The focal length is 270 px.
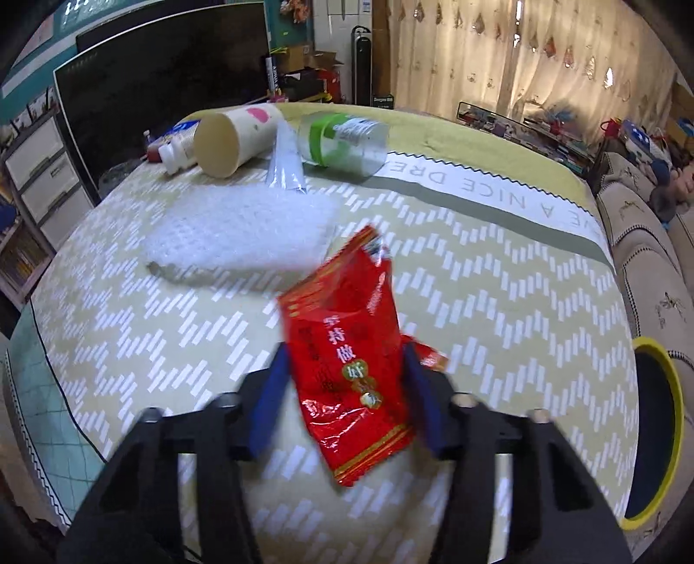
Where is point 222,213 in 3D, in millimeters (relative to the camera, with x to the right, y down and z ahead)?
(-81, -47, 159)

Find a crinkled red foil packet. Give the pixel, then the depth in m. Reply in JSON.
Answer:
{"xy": [351, 347], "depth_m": 0.102}

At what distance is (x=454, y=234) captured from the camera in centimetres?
17.4

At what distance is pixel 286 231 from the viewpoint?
0.486 feet

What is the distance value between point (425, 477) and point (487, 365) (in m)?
0.064

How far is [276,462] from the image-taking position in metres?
0.094

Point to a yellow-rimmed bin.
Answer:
(655, 434)

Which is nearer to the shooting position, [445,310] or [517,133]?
[445,310]

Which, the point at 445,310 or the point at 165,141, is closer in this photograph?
the point at 445,310

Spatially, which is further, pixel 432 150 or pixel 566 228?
pixel 432 150

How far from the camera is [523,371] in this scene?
11.4 cm

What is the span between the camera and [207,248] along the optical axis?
0.146 m

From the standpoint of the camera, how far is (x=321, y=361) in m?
0.104

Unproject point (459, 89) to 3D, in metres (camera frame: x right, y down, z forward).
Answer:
(1.079, -1.834, 1.843)

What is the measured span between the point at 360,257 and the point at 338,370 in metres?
0.048

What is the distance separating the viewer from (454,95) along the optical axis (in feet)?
6.234

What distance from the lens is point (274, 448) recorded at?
0.098m

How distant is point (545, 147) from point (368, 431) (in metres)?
2.412

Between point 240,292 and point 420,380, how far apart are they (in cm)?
11.2
